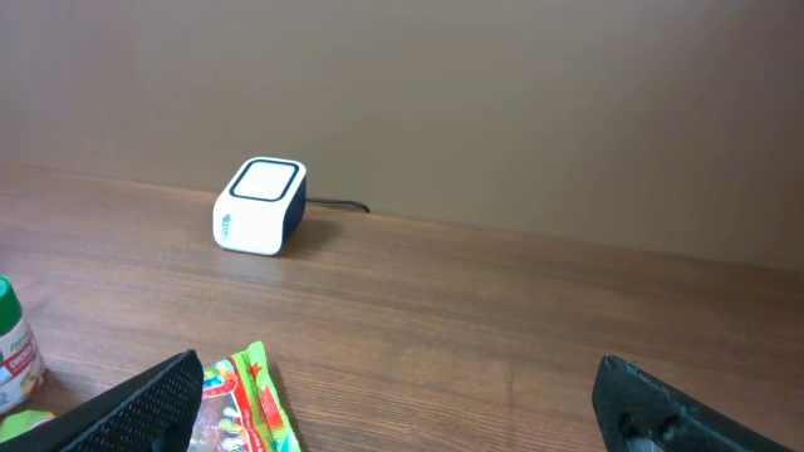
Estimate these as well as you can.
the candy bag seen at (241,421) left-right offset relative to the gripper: 10.0 centimeters left
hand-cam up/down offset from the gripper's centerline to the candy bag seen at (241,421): 15.0 centimeters down
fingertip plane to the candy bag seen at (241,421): 11.0 centimeters
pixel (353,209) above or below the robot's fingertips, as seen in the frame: above
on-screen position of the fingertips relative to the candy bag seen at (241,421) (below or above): above
